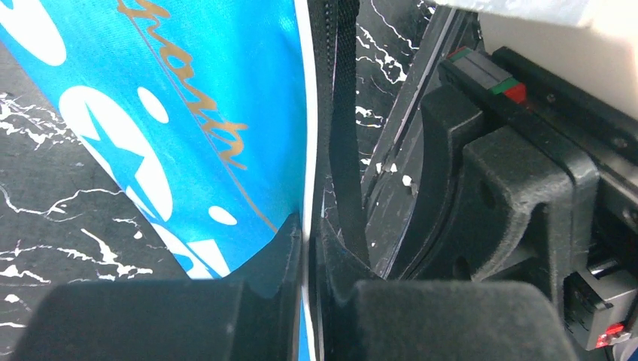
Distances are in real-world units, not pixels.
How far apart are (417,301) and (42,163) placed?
0.278 meters

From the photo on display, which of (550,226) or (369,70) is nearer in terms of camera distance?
(550,226)

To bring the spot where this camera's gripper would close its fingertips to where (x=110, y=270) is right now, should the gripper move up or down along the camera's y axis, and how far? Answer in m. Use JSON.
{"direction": "down", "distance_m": 0.052}

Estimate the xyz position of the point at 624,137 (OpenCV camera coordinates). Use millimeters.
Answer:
(64, -10, 66)

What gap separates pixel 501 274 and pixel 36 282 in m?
0.299

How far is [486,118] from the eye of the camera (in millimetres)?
89

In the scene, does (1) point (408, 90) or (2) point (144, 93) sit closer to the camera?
(2) point (144, 93)

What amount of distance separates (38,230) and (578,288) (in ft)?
1.010

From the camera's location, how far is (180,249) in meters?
0.274

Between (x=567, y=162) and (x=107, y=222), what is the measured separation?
28.5 centimetres

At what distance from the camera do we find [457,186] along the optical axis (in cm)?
9.9

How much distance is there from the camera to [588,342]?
105 mm

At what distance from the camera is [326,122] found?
0.118 m

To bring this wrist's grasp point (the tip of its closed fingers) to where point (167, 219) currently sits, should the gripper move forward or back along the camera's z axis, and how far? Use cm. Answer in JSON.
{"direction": "forward", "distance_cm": 10.9}

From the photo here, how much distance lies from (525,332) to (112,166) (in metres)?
0.270

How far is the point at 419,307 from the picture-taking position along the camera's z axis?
0.105 feet

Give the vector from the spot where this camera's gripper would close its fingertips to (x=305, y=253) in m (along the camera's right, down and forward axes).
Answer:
(-0.001, 0.007, -0.032)

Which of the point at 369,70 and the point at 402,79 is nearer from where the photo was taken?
the point at 369,70

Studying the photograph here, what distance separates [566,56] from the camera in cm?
7.3

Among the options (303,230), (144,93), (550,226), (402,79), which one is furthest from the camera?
(402,79)

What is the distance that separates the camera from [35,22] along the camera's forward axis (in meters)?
0.192

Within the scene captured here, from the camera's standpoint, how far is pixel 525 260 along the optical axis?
9.6 centimetres

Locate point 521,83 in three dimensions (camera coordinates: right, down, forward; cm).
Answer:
(5.6, -2.7, 8.6)

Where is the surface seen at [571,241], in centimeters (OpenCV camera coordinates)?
(6.5, 1.5, 8.1)

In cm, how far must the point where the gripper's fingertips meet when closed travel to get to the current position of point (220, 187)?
10.7

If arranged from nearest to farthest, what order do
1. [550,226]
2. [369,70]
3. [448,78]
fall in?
[550,226]
[448,78]
[369,70]

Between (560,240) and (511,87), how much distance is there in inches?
1.61
